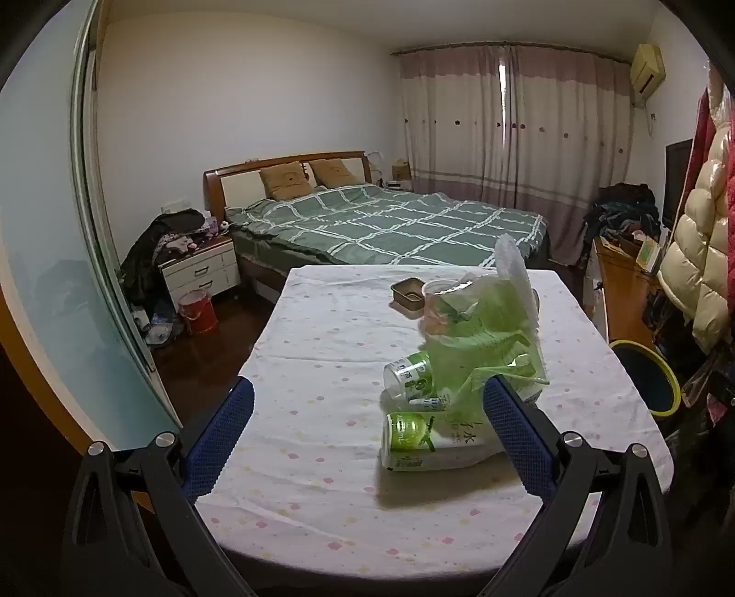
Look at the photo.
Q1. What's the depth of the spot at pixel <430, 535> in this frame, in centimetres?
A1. 18.1 centimetres

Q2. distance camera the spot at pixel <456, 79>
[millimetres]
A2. 2450 millimetres

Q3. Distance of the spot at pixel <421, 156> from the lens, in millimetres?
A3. 3222 millimetres

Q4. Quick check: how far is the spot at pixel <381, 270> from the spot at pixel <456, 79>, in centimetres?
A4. 334.2 centimetres

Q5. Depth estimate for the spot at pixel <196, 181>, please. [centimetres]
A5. 184.5 centimetres

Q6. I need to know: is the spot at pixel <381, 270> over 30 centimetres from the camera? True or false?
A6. true

